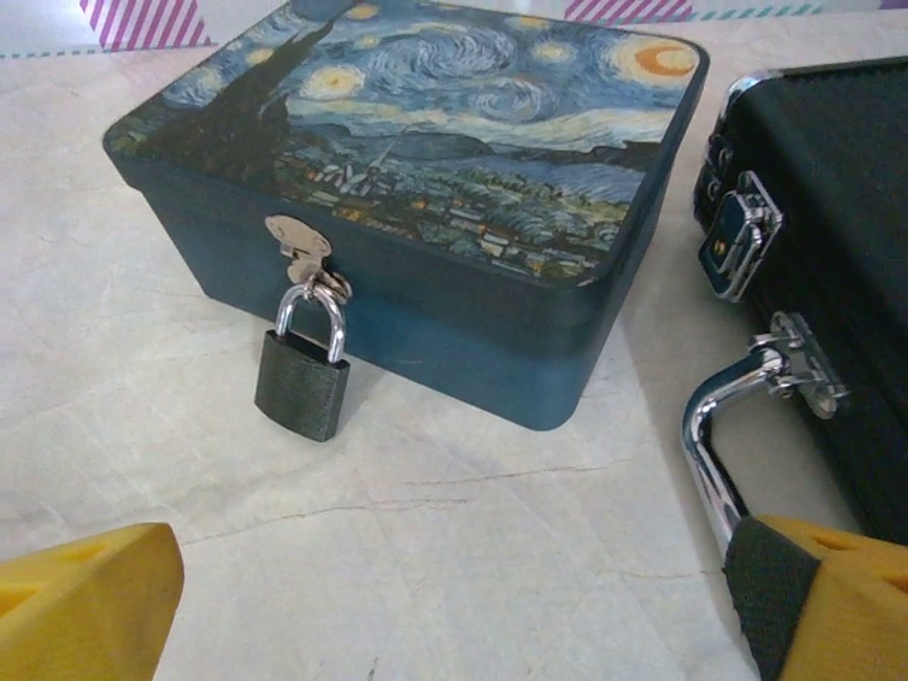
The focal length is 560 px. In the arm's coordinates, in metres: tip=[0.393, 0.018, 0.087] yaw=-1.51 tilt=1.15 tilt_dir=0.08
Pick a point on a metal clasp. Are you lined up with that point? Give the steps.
Metal clasp: pixel (295, 241)
Where the gripper would land if lowered straight down: (472, 648)
Error right in the picture ~ -0.046 m
Error up in the picture ~ 0.097 m
Picture right, in the arm's axes = (cos(yaw), sin(yaw)) = (cos(-1.51), sin(-1.51)) = (0.061, -0.998)
Picture up, in the arm's axes = (-sin(yaw), cos(yaw)) = (0.998, 0.061)
Move = error right * picture right + error up * picture up = -0.046 * (0.061, -0.998) + 0.097 * (0.998, 0.061) = (0.094, 0.052) m
Goal = tip + move = (0.393, 0.018) + (0.094, 0.052) = (0.487, 0.070) m
Distance to move = sqrt(0.094**2 + 0.052**2) = 0.107 m
Lined up (within 0.02 m)? 0.107 >= 0.02, so no
